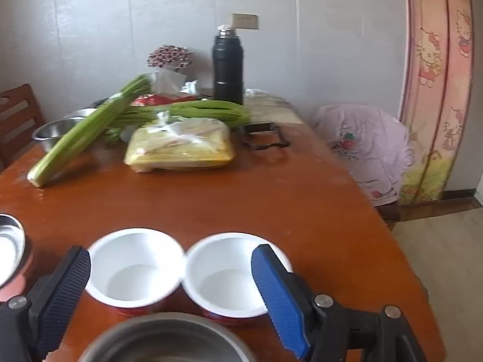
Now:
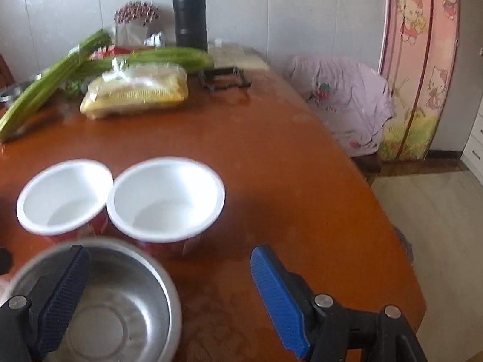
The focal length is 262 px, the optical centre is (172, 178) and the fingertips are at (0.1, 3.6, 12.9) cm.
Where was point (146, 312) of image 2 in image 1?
out of view
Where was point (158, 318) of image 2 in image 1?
out of view
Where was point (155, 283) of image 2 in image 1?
[228, 348]
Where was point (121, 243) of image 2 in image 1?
[193, 317]
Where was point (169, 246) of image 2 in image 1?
[241, 319]
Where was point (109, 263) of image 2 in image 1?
[180, 334]
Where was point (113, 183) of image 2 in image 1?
[185, 258]
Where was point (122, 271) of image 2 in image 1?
[193, 341]
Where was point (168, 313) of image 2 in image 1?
out of view
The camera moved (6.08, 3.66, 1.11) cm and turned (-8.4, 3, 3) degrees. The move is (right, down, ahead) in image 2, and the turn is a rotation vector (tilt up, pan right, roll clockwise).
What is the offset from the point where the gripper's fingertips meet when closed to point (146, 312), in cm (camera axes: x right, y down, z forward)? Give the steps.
Same point in image 1: out of view, so can't triangulate
Estimated depth ≈ 19.4 cm
Right of the camera ≈ -2.1 cm
Down from the camera ≈ 11.0 cm
From the fingertips = (right, down, depth) − fingertips = (-2.1, 11.0, 19.4) − (0.1, 3.6, 12.9) = (-2.2, 7.4, 6.5) cm
Between the fingers? no
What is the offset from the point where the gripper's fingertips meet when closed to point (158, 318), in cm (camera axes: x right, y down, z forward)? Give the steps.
Same point in image 1: out of view, so can't triangulate
Estimated depth ≈ 18.2 cm
Right of the camera ≈ -1.1 cm
Down from the camera ≈ 10.8 cm
From the fingertips = (right, down, depth) − fingertips = (-1.1, 10.8, 18.2) − (0.1, 3.6, 12.9) = (-1.2, 7.2, 5.3) cm
Between the fingers? no
